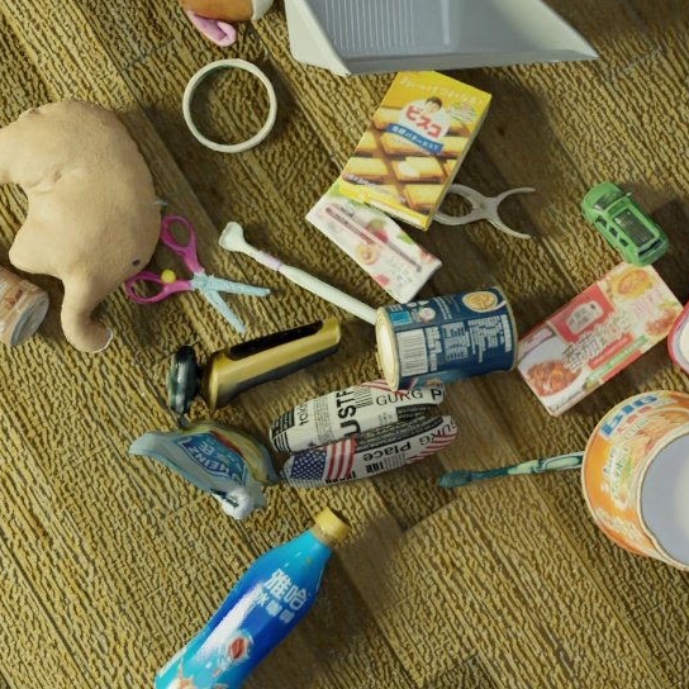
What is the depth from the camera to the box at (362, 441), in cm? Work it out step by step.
Edge pixels: (272, 442), (445, 392)
Physical span across the line of sight ≈ 15.9 cm
Span in pixels = √((445 − 272)² + (442 − 392)²) = 180 px
Focal length ≈ 1160 px
Depth = focal length × physical span ÷ span in pixels = 1160 × 15.9 ÷ 180 = 102.5 cm
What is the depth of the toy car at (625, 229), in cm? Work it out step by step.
Edge pixels: (591, 188), (657, 260)
Physical span across the line of sight ≈ 8.7 cm
Span in pixels = √((657 − 591)² + (260 − 188)²) = 98 px
Depth = focal length × physical span ÷ span in pixels = 1160 × 8.7 ÷ 98 = 103.0 cm
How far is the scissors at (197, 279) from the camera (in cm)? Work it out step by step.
Edge pixels: (160, 231), (270, 293)
Physical span across the line of sight ≈ 11.5 cm
Span in pixels = √((270 − 160)² + (293 − 231)²) = 126 px
Depth = focal length × physical span ÷ span in pixels = 1160 × 11.5 ÷ 126 = 105.9 cm
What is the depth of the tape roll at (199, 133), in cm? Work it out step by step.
Edge pixels: (181, 105), (278, 105)
Physical span across the line of sight ≈ 9.0 cm
Span in pixels = 278 − 181 = 97 px
Depth = focal length × physical span ÷ span in pixels = 1160 × 9.0 ÷ 97 = 107.6 cm
